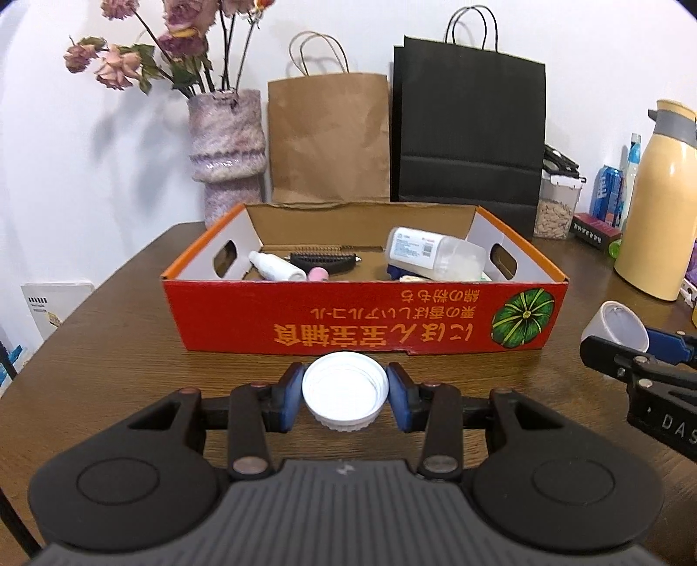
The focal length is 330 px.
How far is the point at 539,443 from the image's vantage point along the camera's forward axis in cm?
6.0

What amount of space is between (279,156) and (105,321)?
0.384 m

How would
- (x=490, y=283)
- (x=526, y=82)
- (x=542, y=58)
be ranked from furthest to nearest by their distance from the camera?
(x=542, y=58) > (x=526, y=82) > (x=490, y=283)

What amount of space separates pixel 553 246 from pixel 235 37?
2.293ft

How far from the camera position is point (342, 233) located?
43.8cm

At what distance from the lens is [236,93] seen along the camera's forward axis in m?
0.400

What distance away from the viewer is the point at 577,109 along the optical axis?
0.487 meters

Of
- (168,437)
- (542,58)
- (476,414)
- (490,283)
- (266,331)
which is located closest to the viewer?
(168,437)

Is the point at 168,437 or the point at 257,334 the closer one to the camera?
the point at 168,437

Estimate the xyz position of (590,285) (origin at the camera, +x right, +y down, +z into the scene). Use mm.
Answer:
(347, -7, 367)

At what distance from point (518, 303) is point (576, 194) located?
434mm

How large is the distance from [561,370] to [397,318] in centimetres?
15.7

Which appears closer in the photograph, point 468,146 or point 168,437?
point 168,437

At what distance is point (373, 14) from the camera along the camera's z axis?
1.394 feet

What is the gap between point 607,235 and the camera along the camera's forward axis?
47.6 centimetres

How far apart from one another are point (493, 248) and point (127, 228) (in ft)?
2.438

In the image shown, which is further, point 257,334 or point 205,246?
point 205,246

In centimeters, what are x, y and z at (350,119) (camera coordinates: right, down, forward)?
(0.7, -27.7, 47.3)

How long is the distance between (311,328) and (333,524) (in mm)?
196

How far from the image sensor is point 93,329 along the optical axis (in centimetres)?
27.4

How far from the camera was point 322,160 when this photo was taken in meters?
0.504

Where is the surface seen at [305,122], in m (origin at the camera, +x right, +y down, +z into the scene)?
(-0.068, -0.279, 0.484)

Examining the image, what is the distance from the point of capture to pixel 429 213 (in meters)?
0.421
